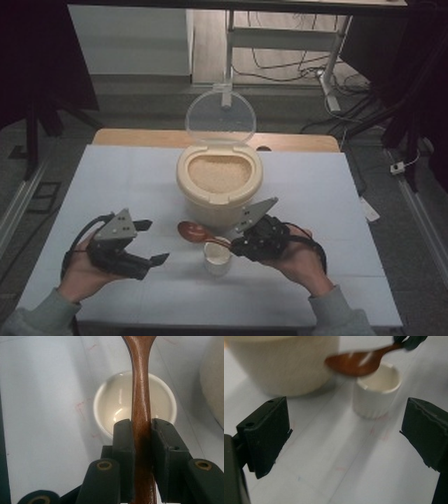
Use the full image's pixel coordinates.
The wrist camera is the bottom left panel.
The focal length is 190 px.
Of the spot at column 114, row 342 and the brown wooden spoon at column 139, row 402, the camera is closer to the brown wooden spoon at column 139, row 402.
The distance between the lens and the spot at column 75, row 384 is 234 millimeters.
In this image, the depth of the spot at column 122, row 496 is roughly 74 millimeters.
From where the picture was taken, the spot at column 47, row 479 is about 197 millimeters away.
The distance between the lens and the spot at column 206, row 367 is 185 millimeters.
